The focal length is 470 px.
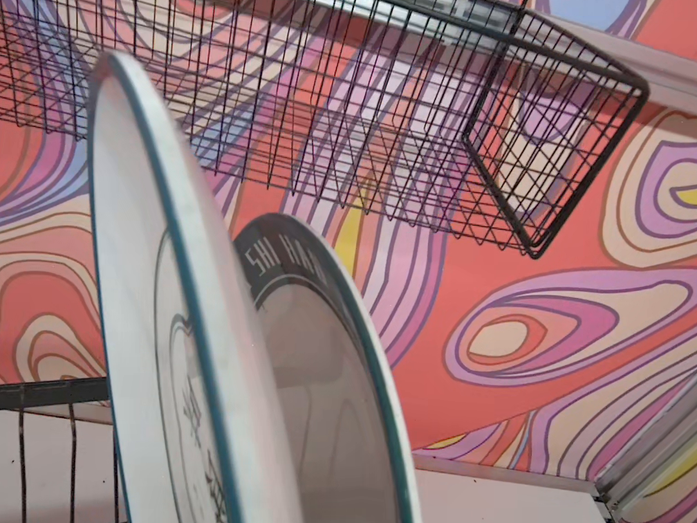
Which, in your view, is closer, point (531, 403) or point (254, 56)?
point (254, 56)

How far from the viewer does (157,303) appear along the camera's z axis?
16.4 centimetres

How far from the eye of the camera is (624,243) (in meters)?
0.50

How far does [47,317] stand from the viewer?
0.46 m

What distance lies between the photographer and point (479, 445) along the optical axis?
632 millimetres

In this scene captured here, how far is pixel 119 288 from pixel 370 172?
292 mm

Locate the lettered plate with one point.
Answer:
(321,377)

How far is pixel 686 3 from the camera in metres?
0.40

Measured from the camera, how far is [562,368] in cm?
57.9

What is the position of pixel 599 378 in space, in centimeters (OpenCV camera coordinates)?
(29.5, 13.4, 59.1)

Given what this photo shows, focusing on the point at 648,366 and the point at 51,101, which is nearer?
the point at 51,101

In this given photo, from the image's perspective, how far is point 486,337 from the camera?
545 millimetres

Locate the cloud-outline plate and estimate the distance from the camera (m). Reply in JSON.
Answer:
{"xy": [149, 319], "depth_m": 0.173}

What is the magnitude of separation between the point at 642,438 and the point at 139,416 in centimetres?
66.3

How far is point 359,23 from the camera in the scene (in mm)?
376

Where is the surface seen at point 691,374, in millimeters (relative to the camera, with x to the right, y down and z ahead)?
(399, 129, 598)

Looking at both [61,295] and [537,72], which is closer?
[537,72]

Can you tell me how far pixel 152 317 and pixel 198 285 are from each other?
122 mm

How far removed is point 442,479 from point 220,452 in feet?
1.93
